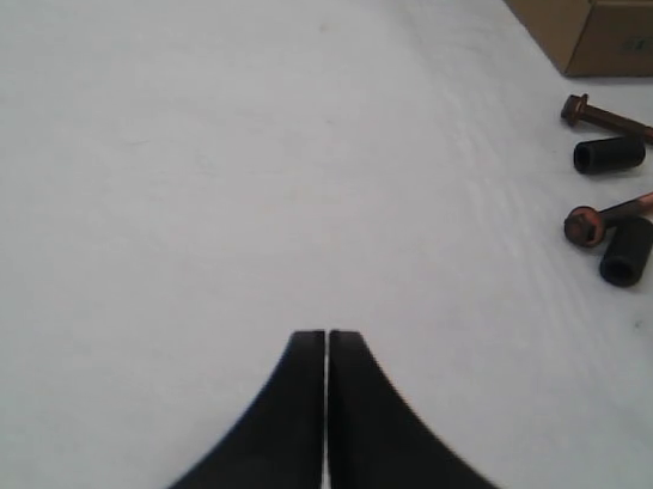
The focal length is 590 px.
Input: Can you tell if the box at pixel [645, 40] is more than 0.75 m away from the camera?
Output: no
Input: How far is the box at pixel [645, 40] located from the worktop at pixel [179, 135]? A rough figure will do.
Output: roughly 0.31 m
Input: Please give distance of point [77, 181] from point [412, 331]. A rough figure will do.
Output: roughly 0.20 m
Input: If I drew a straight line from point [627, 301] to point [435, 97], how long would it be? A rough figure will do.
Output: roughly 0.19 m
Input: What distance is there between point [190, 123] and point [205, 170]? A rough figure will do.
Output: roughly 0.05 m
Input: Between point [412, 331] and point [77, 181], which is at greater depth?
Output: point [77, 181]
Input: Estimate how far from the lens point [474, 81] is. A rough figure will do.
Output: roughly 0.41 m
